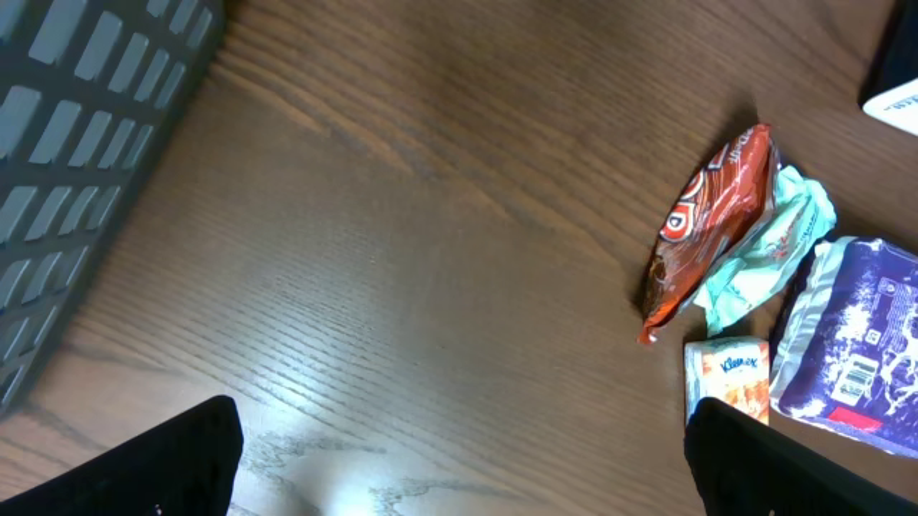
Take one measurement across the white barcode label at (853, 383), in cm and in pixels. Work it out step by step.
True size ≈ 3.1 cm
Opposite edges: (845, 401), (866, 359)
Size in pixels = √((866 − 845)² + (401 − 359)²) = 47 px
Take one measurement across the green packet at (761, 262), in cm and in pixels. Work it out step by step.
True size ≈ 12.6 cm
Opposite edges: (710, 336), (817, 182)
Size in pixels = √((817 − 710)² + (336 − 182)²) = 188 px
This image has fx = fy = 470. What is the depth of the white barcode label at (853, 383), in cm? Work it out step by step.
Distance = focal length × true size / size in pixels = 470 × 3.1 / 47 = 31.0 cm
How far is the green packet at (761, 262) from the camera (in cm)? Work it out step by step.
Distance = focal length × true size / size in pixels = 470 × 12.6 / 188 = 31.5 cm
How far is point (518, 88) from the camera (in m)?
0.315
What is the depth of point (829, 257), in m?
0.324
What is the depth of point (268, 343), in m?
0.310
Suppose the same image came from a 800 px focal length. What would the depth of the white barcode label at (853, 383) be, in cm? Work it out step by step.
Distance = focal length × true size / size in pixels = 800 × 3.1 / 47 = 52.8 cm
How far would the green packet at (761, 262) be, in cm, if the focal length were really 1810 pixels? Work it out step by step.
Distance = focal length × true size / size in pixels = 1810 × 12.6 / 188 = 121.3 cm
